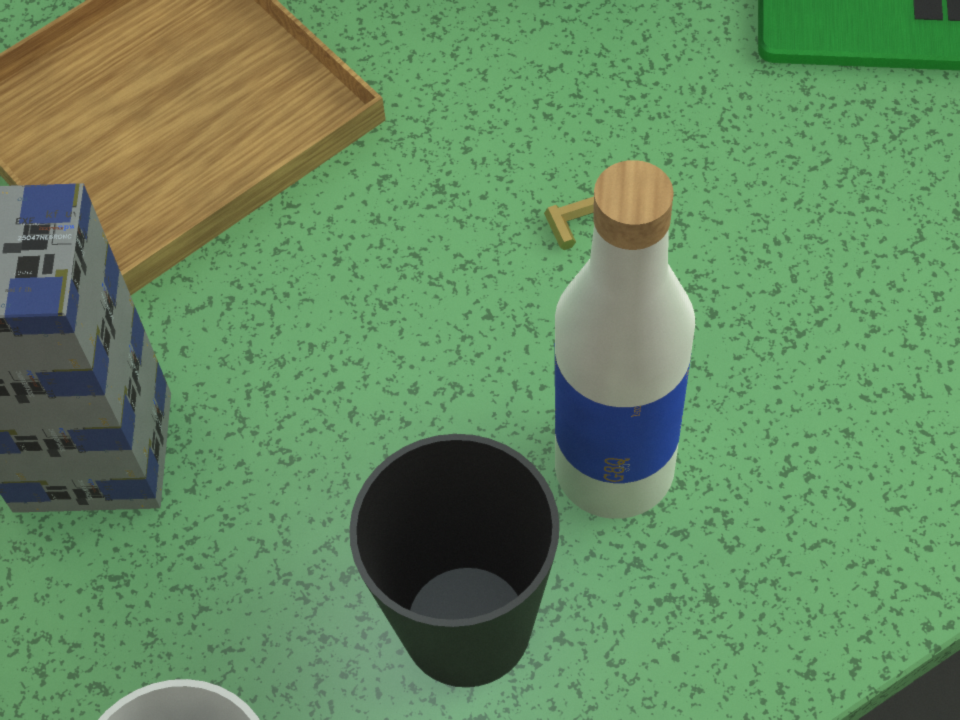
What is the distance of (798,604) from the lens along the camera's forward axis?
78.2cm

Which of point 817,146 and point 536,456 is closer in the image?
point 536,456

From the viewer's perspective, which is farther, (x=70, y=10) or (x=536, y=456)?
(x=70, y=10)

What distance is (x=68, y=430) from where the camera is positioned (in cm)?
74.7

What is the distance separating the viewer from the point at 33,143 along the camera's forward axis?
36.86 inches

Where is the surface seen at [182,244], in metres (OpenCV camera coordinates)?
(-0.160, -0.062, 0.886)

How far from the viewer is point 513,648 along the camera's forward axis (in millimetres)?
732

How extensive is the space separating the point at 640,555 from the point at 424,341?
0.163 meters

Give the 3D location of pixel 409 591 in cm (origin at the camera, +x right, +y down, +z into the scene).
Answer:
(-3.3, 10.9, 77.7)

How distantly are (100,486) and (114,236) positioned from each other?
167 millimetres

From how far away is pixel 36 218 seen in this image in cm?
68.5

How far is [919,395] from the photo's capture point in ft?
2.742

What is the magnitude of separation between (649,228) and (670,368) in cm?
9.1

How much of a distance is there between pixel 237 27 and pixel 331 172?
12.2cm

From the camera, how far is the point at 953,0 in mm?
949

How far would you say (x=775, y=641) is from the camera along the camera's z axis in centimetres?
77.3

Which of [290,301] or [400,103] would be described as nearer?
[290,301]

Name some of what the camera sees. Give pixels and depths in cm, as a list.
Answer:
- box (73, 364): 69.5 cm
- bottle (622, 352): 67.9 cm
